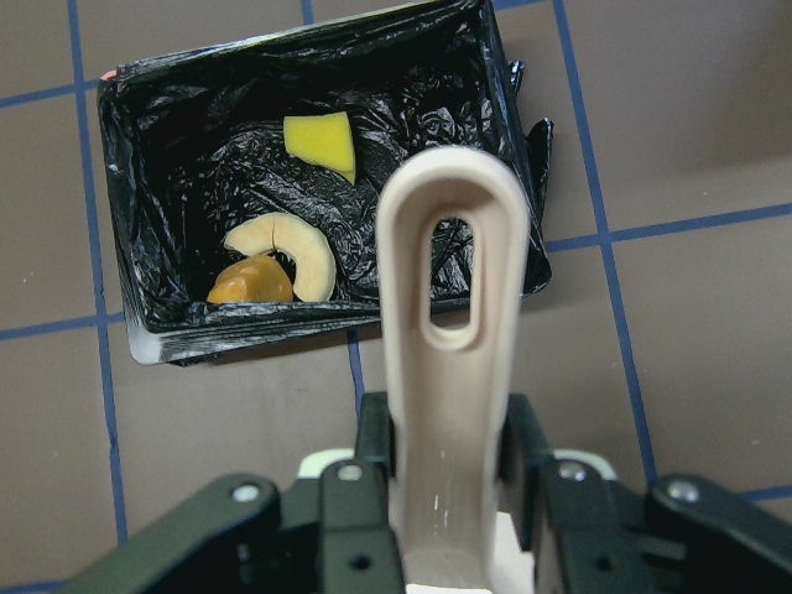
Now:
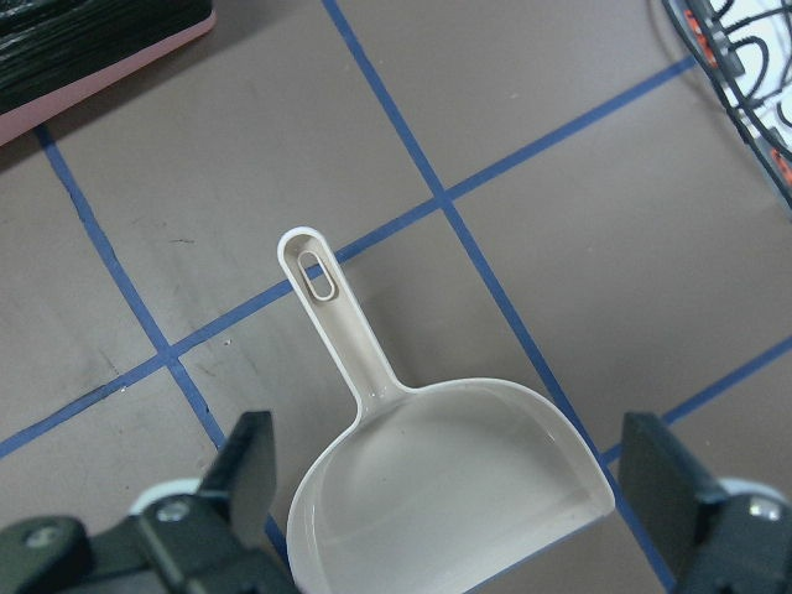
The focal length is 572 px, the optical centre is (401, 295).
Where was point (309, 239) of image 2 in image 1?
hidden
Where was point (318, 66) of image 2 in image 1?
[605, 360]
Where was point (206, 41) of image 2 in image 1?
hidden
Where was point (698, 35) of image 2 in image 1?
out of view
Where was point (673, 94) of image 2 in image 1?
out of view
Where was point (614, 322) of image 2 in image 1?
out of view
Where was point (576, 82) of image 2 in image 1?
out of view
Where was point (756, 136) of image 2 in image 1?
out of view
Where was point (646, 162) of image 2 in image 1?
out of view
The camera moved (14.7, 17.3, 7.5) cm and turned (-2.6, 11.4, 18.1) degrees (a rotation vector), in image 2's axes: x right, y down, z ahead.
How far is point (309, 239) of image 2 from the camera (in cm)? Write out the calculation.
Match in image 1: hidden, so can't triangulate
Depth by eye: about 43.7 cm
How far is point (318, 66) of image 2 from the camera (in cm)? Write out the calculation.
Match in image 1: (605, 360)
Lens distortion: small
Corrected for the turn = (605, 360) rotated by (2.6, -11.4, -18.1) degrees = (491, 286)
Disparity in y = 286 - 66 = 220 px
Pixels from centre = 286 - 295 = -9 px
Depth = (focal length * move down - pixels from centre * move ahead) / disparity = (572 * 17.3 - (-9) * 7.5) / 220 = (9895.6 - (-67.5)) / 220 = 9963.1 / 220 = 45.3 cm
